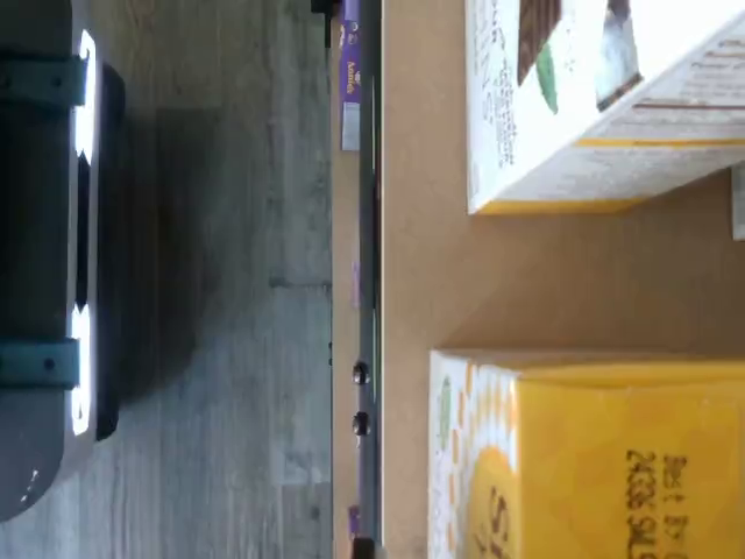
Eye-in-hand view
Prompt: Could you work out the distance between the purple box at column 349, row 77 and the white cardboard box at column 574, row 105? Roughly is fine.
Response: About 60 cm.

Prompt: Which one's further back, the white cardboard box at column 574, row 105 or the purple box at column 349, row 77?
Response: Probably the purple box.

